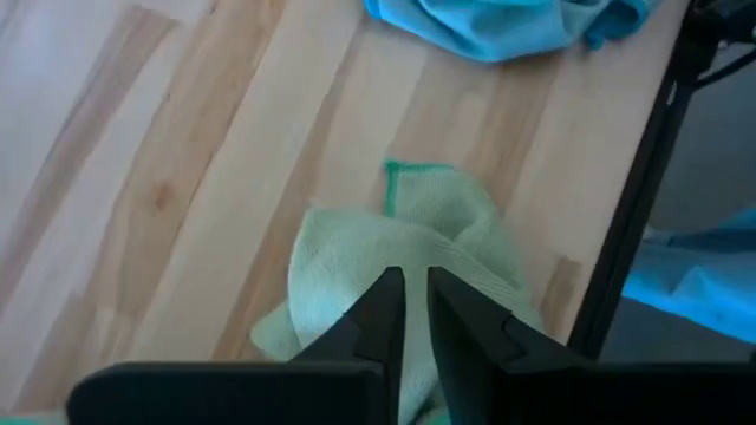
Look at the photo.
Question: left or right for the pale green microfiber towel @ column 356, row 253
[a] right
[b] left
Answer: [b] left

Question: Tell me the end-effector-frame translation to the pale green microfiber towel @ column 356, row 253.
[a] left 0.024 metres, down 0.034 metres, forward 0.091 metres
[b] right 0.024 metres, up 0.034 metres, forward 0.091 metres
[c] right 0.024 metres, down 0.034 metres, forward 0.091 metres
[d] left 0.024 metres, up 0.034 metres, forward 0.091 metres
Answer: [a] left 0.024 metres, down 0.034 metres, forward 0.091 metres

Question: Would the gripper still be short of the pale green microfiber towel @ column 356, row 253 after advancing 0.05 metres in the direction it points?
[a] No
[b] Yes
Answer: [b] Yes

